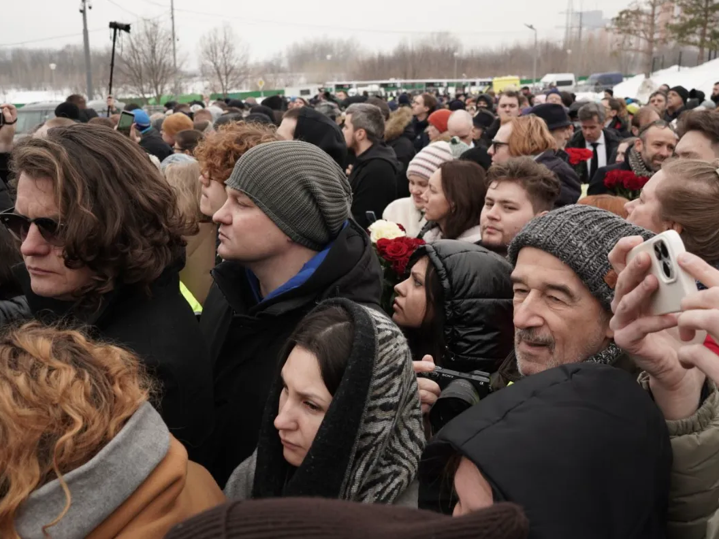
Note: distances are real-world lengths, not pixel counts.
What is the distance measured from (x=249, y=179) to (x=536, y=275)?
1.21 m

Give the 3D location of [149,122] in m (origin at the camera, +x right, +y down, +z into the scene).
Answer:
(-3.23, -2.26, 10.98)

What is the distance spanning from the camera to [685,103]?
46.3 ft

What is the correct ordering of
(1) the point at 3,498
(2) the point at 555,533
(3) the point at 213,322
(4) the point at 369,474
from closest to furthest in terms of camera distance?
(2) the point at 555,533
(1) the point at 3,498
(4) the point at 369,474
(3) the point at 213,322

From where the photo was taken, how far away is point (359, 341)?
1.88 metres

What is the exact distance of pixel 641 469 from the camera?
4.21ft

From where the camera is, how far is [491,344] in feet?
9.97

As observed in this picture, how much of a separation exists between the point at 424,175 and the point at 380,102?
8.32 metres

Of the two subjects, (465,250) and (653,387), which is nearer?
(653,387)

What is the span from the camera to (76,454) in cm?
148

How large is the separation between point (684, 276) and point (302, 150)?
1847 millimetres

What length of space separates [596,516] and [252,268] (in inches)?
73.9

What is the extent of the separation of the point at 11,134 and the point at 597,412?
236 inches

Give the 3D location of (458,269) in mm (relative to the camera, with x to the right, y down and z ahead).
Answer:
(436, 1, 3092)

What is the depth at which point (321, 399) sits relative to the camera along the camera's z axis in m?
1.95

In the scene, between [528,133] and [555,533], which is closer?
[555,533]

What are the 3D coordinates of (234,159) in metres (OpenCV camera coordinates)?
(-0.64, -0.56, 3.64)

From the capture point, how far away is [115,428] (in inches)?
60.6

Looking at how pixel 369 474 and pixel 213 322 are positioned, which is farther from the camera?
pixel 213 322

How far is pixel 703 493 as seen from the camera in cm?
149

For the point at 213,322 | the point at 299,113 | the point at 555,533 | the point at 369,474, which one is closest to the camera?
the point at 555,533

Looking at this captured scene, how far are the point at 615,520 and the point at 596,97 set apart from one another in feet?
99.8

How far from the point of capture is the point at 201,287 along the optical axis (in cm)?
427
